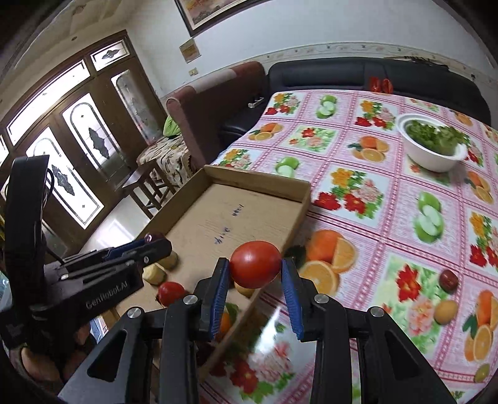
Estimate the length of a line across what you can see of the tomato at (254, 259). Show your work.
True span ≈ 3.1 cm
Opposite edges: (251, 241), (260, 287)
Apparent span = sqrt((260 - 251)^2 + (287 - 241)^2) = 47 px
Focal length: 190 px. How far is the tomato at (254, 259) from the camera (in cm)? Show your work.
Depth = focal length * true span / apparent span = 190 * 3.1 / 47 = 12.5 cm
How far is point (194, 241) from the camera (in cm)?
26.5
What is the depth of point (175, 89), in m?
2.299
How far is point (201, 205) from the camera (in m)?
0.318
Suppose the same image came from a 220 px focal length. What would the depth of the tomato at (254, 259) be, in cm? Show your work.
Depth = focal length * true span / apparent span = 220 * 3.1 / 47 = 14.5 cm
